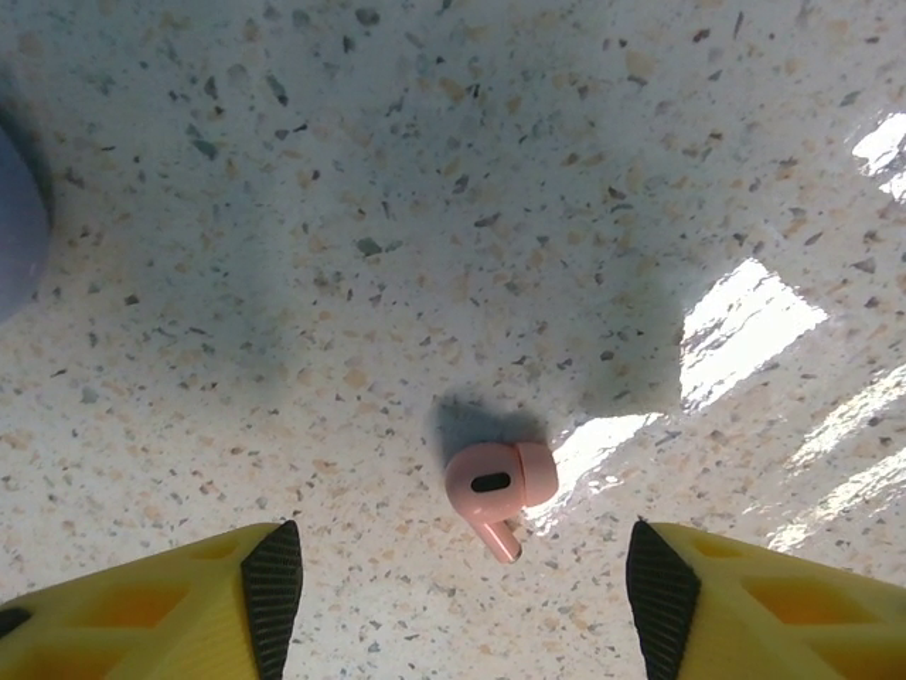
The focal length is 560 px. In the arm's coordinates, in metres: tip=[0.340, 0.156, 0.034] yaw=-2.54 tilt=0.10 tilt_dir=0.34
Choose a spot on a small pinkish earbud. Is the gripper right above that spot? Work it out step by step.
Small pinkish earbud: pixel (496, 480)
Where the gripper would land: (469, 499)
Gap right in the image ≈ 0.005 m
Gap up in the image ≈ 0.004 m
Image right, in the arm's axes = (cos(yaw), sin(yaw)) = (cos(-2.54), sin(-2.54)) = (-0.824, -0.566)
Image up, in the arm's axes = (-sin(yaw), cos(yaw)) = (0.566, -0.824)
Move = gap right × image right + gap up × image up = 0.005 × (-0.824, -0.566) + 0.004 × (0.566, -0.824) = (-0.002, -0.006) m
New position = tip + move = (0.340, 0.156) + (-0.002, -0.006) = (0.338, 0.150) m
Distance to move = √((-0.002)² + (-0.006)²) = 0.006 m
Lined up (within 0.02 m)? 0.006 < 0.02, so yes
